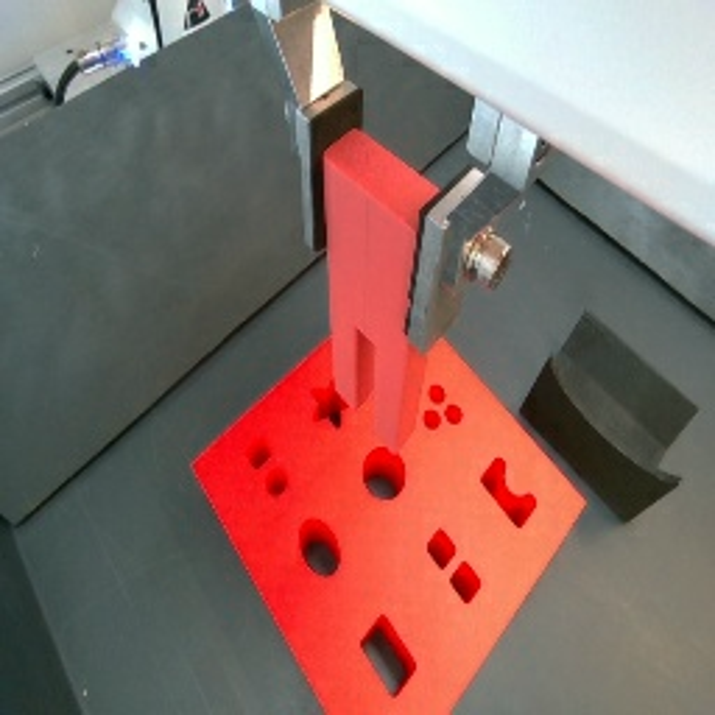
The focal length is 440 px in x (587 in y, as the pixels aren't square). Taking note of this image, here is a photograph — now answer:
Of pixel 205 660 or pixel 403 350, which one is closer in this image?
pixel 403 350

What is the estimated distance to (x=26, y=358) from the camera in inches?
14.64

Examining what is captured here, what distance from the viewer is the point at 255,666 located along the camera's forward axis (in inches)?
13.54

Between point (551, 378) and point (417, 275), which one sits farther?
point (551, 378)

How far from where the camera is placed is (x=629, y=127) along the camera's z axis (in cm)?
6.6

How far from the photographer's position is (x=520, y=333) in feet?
1.563

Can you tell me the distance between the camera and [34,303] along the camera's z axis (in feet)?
1.217

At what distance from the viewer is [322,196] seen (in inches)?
5.60

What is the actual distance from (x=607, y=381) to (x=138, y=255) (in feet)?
1.550

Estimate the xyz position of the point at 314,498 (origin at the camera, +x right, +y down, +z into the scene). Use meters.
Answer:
(-0.028, 0.082, 0.348)

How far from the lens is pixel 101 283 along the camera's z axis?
39.6 centimetres

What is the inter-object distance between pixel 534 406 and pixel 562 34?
386mm

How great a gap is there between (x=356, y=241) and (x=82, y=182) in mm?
349

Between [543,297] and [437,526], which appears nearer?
[437,526]

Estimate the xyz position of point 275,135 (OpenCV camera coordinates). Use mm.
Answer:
(-79, -180, 464)

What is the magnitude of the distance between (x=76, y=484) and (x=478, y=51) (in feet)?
1.451

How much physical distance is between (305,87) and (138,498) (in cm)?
35.9

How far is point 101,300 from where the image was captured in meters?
0.398

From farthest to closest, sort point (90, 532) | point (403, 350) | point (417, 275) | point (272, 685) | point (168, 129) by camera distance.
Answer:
1. point (168, 129)
2. point (90, 532)
3. point (272, 685)
4. point (403, 350)
5. point (417, 275)

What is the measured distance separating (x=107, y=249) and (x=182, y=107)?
124mm

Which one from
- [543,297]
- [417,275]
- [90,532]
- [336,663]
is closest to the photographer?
[417,275]

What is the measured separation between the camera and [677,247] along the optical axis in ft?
1.680

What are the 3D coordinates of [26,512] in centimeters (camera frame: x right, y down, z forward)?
(-28.3, 10.0, 38.0)
